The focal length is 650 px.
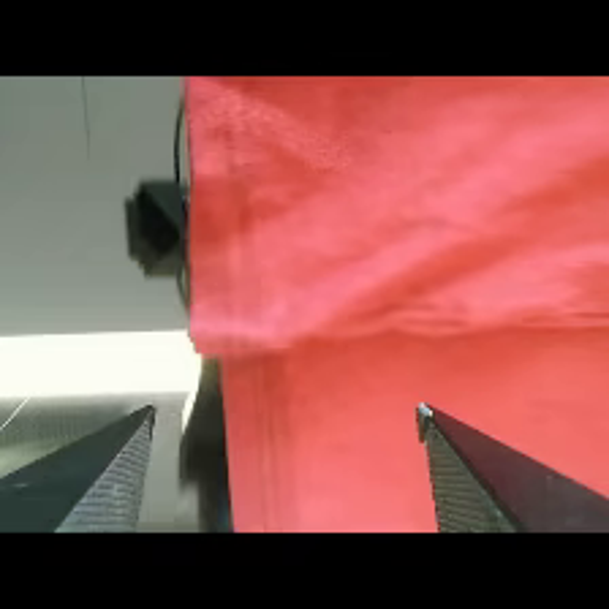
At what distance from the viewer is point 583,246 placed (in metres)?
0.270

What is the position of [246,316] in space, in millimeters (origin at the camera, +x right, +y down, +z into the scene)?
(-15, 1, 265)

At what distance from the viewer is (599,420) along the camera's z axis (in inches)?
11.87

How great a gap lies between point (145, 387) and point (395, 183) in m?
0.133

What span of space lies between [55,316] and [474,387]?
0.599 ft

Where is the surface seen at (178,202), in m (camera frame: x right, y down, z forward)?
(-0.041, -0.044, 0.255)

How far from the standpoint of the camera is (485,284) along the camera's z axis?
0.890ft

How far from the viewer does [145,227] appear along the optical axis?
10.12 inches

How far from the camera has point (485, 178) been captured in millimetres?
256

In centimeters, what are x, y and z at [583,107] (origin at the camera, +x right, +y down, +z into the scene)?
(11.4, -7.9, 24.9)

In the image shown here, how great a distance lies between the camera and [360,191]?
255mm

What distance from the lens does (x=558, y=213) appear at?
265mm

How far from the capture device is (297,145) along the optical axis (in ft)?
0.810

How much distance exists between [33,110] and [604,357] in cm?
25.7

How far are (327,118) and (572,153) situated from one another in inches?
3.85

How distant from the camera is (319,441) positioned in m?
0.291

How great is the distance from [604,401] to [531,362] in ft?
0.138

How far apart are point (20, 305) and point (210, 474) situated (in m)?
0.109
